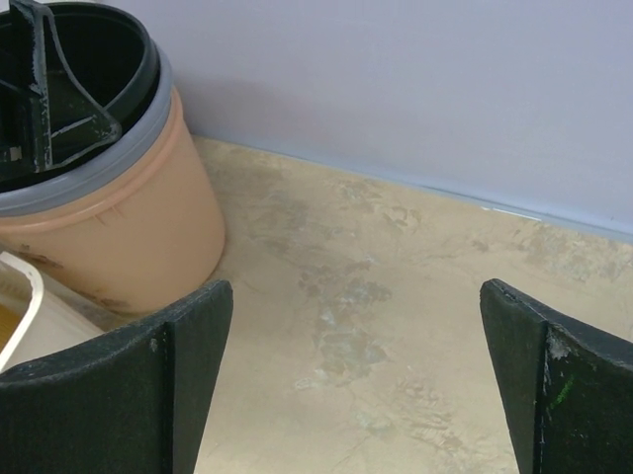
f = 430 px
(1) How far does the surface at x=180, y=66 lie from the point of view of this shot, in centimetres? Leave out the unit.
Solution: 66.9
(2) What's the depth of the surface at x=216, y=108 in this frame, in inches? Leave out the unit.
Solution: 28.0
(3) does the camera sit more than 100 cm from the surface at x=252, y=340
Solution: no
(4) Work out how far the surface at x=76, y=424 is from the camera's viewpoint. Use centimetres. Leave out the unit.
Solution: 7.0
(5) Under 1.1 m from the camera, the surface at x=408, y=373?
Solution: yes
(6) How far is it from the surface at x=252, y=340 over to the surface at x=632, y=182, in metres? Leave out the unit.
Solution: 0.533
